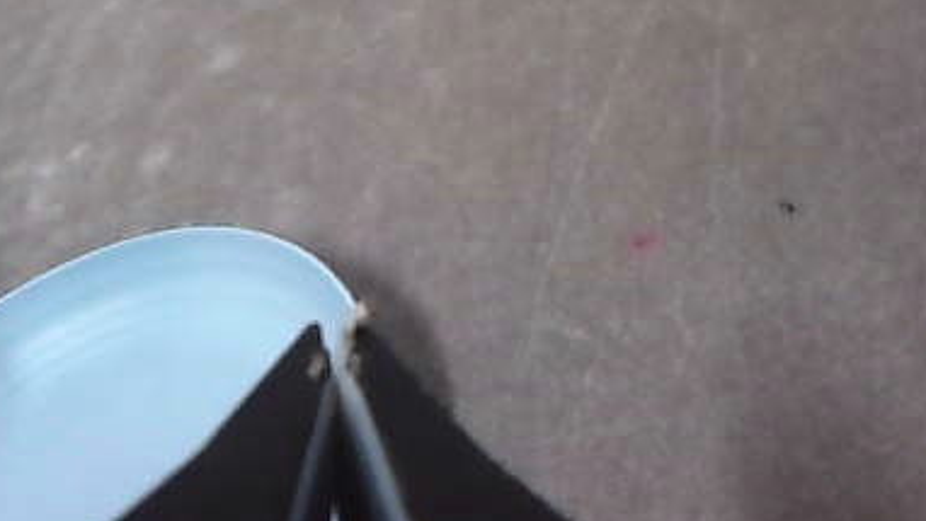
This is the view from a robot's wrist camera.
- What planar move lines the claw up with the blue plate at [30, 430], no forward motion?
A) left by 4 inches; down by 5 inches B) right by 4 inches; up by 5 inches C) left by 4 inches; up by 5 inches D) right by 4 inches; down by 5 inches
- A
- How far does the TCP still need to travel forward to reach the level of the blue plate at [30, 430]? A rough figure will do.
- 7 inches
